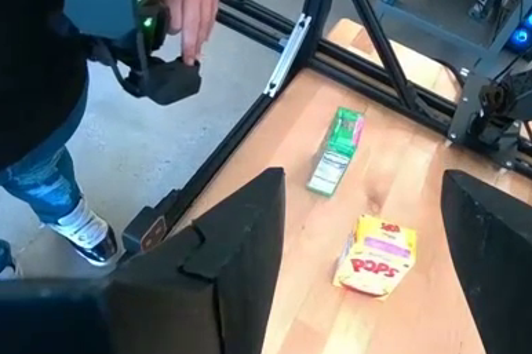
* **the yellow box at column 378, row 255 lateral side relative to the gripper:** Right.
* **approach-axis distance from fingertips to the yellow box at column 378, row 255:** 327 millimetres.
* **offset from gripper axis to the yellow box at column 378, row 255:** 48 millimetres right and 277 millimetres down.
